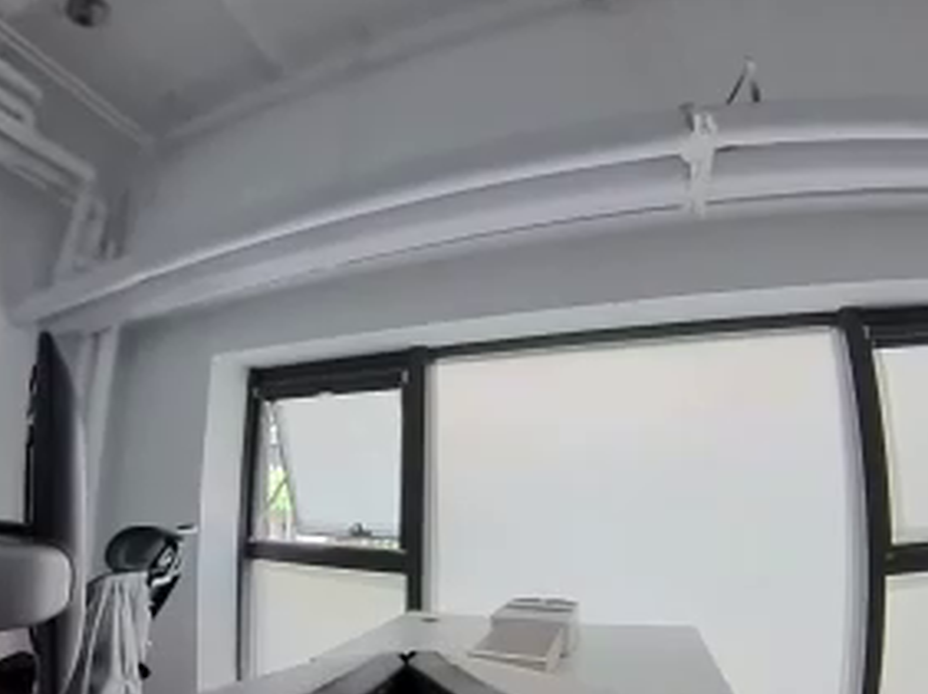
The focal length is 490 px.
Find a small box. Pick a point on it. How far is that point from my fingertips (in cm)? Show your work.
Where the fingertips would meet: pixel (377, 649), depth ≈ 10.7 cm
Small box: pixel (524, 629), depth ≈ 113.3 cm
Ahead = object depth - fingertip depth = 113.3 - 10.7 = 102.6 cm
Right of the fingertips ≈ 29.0 cm
Down from the fingertips ≈ 46.7 cm
Straight-line distance = √(ahead² + right² + down²) = √(102.6² + 29.0² + 46.7²) = 116.4 cm
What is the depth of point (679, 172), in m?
1.16
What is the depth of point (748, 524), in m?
1.51
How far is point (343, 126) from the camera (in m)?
1.95
